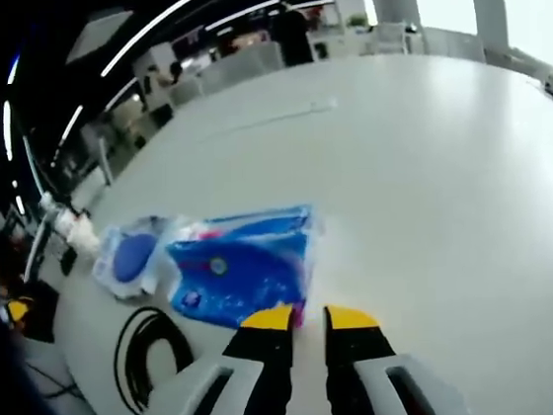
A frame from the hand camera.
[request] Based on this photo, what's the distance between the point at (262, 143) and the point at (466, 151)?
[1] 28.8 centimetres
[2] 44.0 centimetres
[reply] 1
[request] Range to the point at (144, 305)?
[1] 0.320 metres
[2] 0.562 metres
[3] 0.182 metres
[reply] 3
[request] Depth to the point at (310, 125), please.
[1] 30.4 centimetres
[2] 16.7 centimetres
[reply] 1
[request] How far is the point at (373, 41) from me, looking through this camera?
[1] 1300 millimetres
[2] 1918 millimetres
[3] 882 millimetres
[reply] 2
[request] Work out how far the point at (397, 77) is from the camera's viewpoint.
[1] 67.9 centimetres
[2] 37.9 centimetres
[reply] 2
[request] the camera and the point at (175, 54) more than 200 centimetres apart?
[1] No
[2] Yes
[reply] 2
